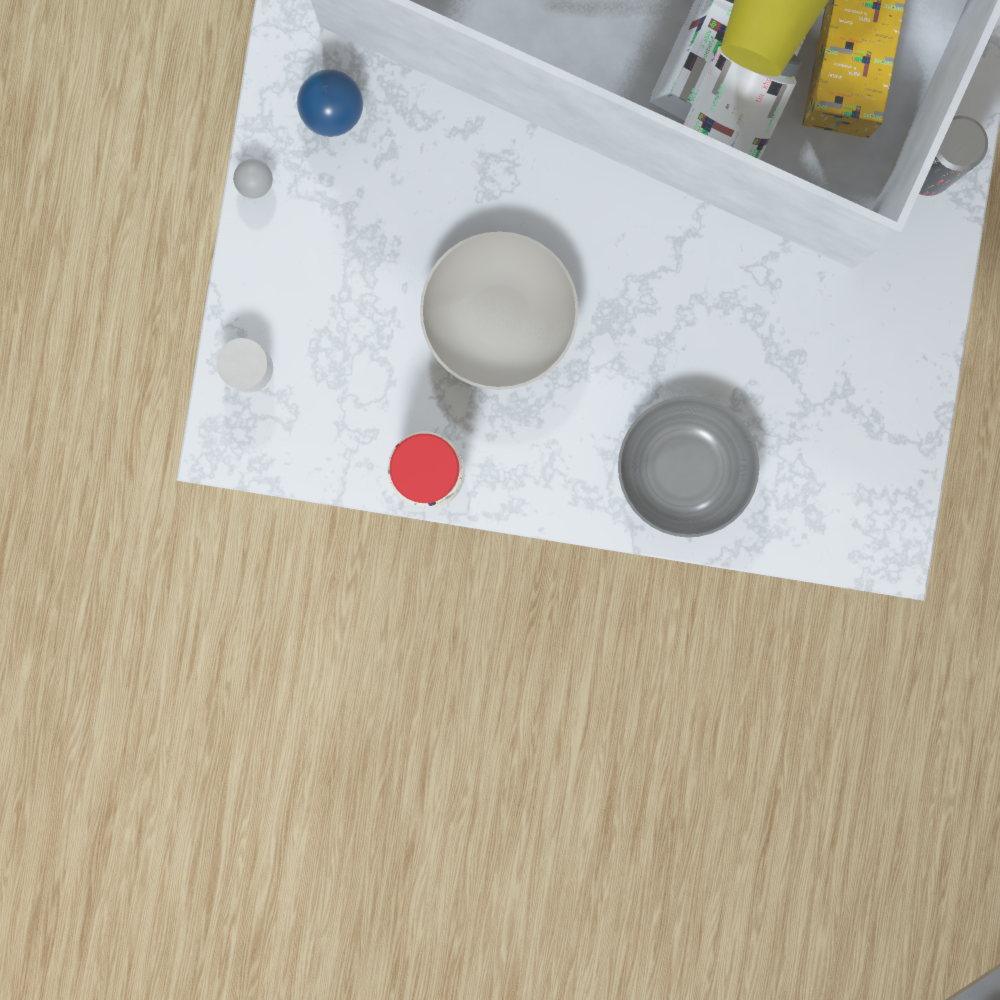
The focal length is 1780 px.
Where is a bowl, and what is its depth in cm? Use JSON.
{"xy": [688, 466], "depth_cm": 181.2}
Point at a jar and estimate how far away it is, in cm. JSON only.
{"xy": [426, 470], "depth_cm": 167.4}
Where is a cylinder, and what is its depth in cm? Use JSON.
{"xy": [244, 365], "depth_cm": 176.8}
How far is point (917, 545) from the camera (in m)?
1.814
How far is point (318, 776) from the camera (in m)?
2.723
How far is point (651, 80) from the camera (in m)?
1.820
